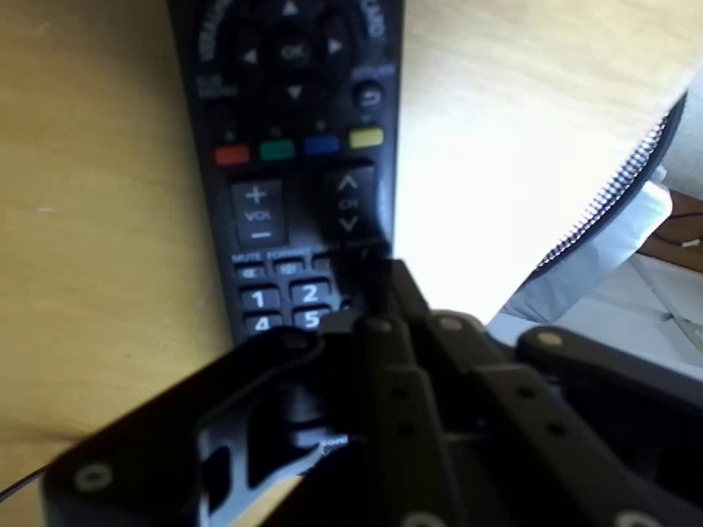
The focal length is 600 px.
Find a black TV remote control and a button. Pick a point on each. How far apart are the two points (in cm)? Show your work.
Black TV remote control: at (283, 5), depth ≈ 12.7 cm
Button: at (255, 196), depth ≈ 15.6 cm
Offset in the image plane ≈ 3.9 cm
Depth offset = 15.6 - 12.7 = 2.9 cm
Total distance = √(offset in the image plane² + depth offset²) = √(3.9² + 2.9²) = 4.9 cm
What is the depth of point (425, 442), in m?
0.084
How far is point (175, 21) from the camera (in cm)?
13.1
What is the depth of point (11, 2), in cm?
14.2
